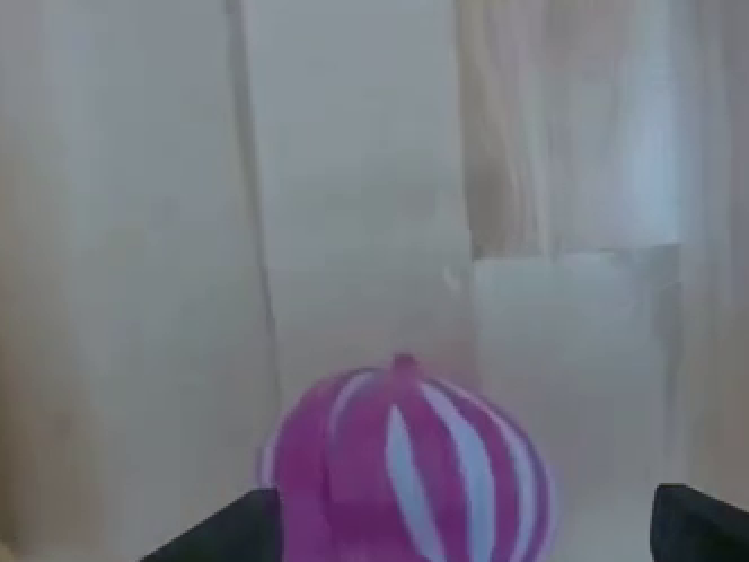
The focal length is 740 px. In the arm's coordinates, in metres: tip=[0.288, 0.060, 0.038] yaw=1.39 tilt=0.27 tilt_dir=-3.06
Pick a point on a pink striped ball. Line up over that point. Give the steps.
Pink striped ball: pixel (409, 475)
Where the gripper would land: (471, 508)
Error right in the picture ≈ -0.010 m
Error up in the picture ≈ 0.004 m
Picture right, in the arm's axes = (cos(yaw), sin(yaw)) = (cos(1.39), sin(1.39)) = (0.180, 0.984)
Picture up, in the arm's axes = (-sin(yaw), cos(yaw)) = (-0.984, 0.180)
Move = error right × picture right + error up × picture up = -0.010 × (0.180, 0.984) + 0.004 × (-0.984, 0.180) = (-0.006, -0.009) m
Goal = tip + move = (0.288, 0.060) + (-0.006, -0.009) = (0.282, 0.051) m
Length of the move = √((-0.006)² + (-0.009)²) = 0.011 m
Already lined up (within 0.02 m)? 0.011 < 0.02, so yes
